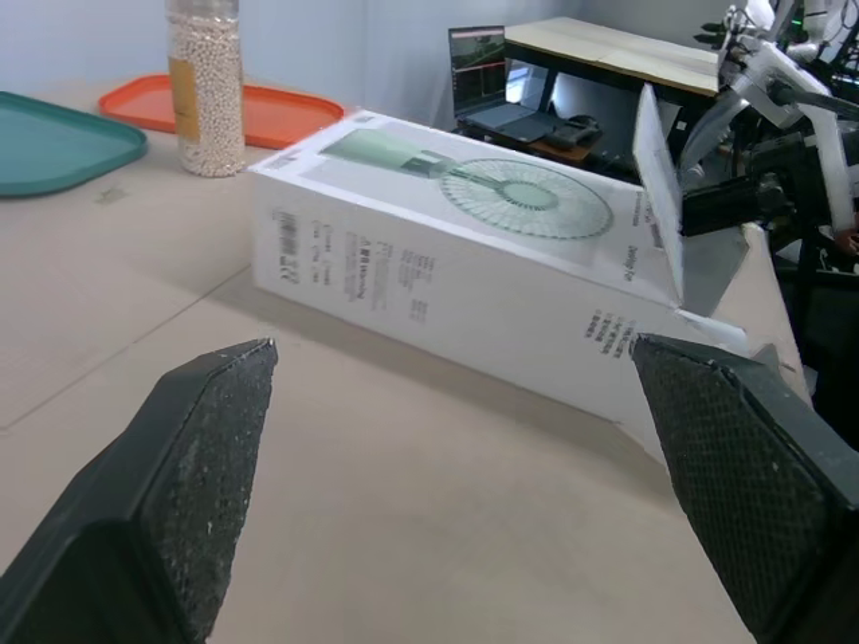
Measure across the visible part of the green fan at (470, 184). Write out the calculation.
True size ≈ 18.6 cm
Edge pixels: (327, 149), (612, 220)
Size in the image = √((612 - 327)² + (220 - 149)²) = 294 px
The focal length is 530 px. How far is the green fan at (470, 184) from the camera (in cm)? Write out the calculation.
Depth = focal length · true size / size in the image = 530 · 18.6 / 294 = 33.5 cm
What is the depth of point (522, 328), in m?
0.289
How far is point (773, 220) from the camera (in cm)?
31.5
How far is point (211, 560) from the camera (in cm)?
6.9
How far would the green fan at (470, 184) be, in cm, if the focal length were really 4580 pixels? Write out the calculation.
Depth = focal length · true size / size in the image = 4580 · 18.6 / 294 = 289.8 cm
